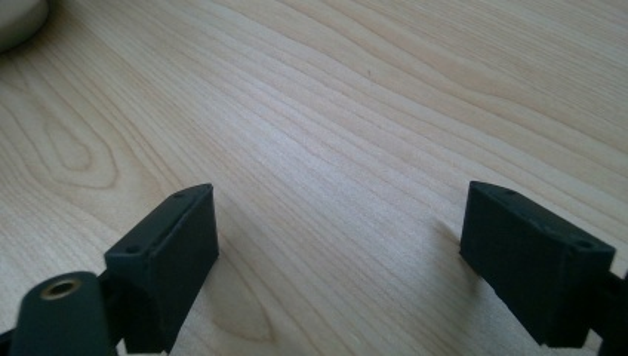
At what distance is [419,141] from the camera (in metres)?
0.157

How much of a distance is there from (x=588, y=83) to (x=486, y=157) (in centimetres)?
7.9

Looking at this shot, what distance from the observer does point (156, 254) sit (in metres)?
0.065

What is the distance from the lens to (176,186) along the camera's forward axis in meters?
0.150

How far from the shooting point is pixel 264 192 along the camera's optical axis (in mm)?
147

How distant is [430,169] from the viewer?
0.492 ft

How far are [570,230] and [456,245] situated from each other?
0.222 ft

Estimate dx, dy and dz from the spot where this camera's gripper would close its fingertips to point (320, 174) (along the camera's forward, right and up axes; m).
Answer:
(0.038, -0.005, 0.008)

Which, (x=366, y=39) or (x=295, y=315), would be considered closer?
(x=295, y=315)

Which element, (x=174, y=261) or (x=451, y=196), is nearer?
(x=174, y=261)

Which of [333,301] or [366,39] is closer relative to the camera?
[333,301]

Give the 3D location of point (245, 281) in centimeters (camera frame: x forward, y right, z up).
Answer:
(13.0, -2.8, -4.2)

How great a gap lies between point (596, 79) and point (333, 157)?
149 mm

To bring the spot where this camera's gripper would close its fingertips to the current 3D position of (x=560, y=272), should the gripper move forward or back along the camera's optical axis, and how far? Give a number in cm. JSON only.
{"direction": "back", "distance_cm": 4.7}

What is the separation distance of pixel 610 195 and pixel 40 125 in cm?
27.8

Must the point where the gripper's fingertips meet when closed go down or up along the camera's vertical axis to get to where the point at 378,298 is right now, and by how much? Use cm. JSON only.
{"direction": "down", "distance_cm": 4.1}

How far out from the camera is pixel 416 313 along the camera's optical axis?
0.404 ft

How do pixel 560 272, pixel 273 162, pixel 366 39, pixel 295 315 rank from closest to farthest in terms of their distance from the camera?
pixel 560 272, pixel 295 315, pixel 273 162, pixel 366 39

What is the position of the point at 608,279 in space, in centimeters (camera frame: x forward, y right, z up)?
(6.4, 5.9, -2.0)

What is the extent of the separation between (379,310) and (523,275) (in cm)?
6.1

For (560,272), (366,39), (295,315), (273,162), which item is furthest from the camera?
(366,39)

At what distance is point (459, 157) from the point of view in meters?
0.152

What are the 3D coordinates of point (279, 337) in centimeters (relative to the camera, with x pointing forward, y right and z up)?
(12.1, -1.3, -6.0)

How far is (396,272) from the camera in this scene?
0.427 ft

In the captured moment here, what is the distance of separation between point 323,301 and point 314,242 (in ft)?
0.078

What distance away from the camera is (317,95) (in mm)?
171

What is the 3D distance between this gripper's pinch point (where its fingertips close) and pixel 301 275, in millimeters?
40
